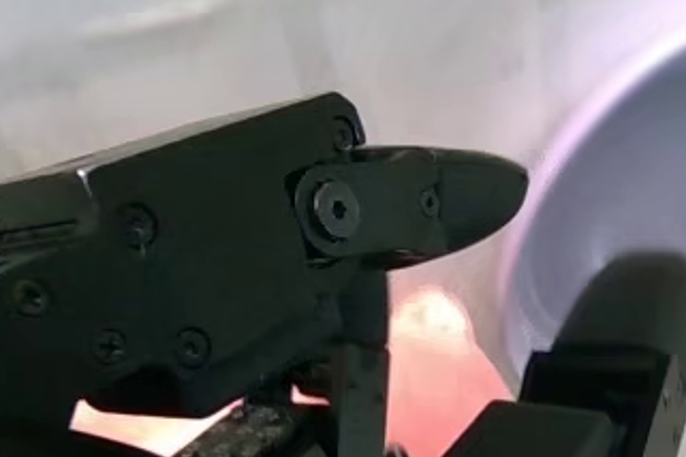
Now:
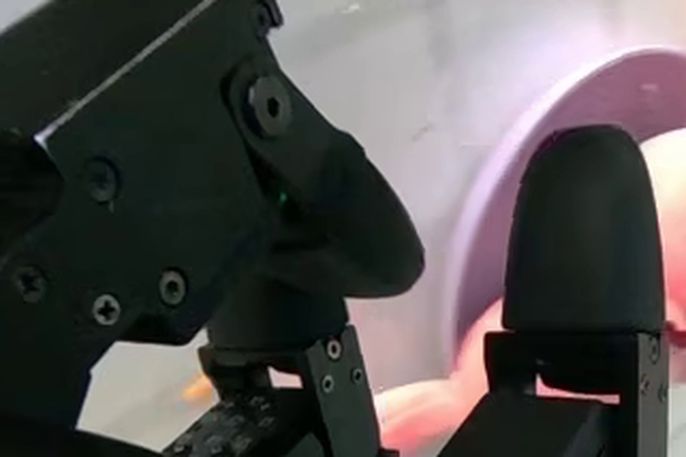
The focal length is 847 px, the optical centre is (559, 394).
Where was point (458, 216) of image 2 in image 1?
[536, 158]
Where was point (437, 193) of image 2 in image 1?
[517, 136]
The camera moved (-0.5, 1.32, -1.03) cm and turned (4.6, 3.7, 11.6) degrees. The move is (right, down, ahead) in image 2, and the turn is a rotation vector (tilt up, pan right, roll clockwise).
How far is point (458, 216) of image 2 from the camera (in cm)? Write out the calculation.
Same point in image 1: (536, 158)
Lens distortion: small
Corrected for the turn = (536, 158) rotated by (-4.6, -3.7, -11.6) degrees = (443, 243)
Shift in y = 243 - 216 = 27 px
Pixels from centre = 243 - 394 = -151 px
Depth = (focal length * move down - pixels from centre * move ahead) / shift = (847 * 1.32 - (-151) * (-1.03)) / 27 = (1118.04 - 155.53) / 27 = 962.51 / 27 = 35.6 cm
